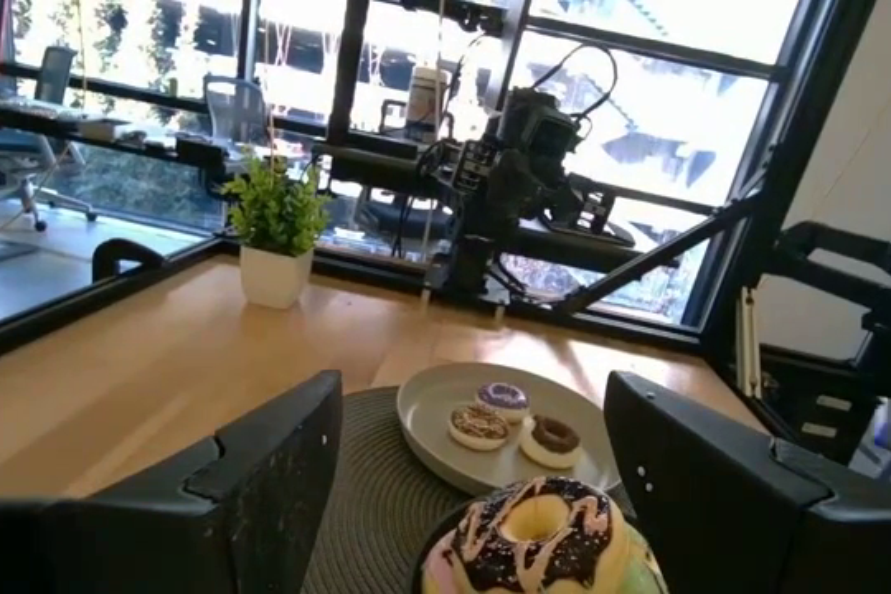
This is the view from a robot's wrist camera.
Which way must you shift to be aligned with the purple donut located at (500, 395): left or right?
right
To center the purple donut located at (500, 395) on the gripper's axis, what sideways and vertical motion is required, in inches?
You'd move 2.1 inches right and 7.6 inches down.
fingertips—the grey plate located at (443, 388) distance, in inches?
I'd put it at 15.9 inches.
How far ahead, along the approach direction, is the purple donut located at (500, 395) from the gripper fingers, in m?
Roughly 0.341 metres ahead of the tips.
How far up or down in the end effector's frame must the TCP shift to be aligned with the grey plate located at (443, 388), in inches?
You'd move 7.6 inches down.
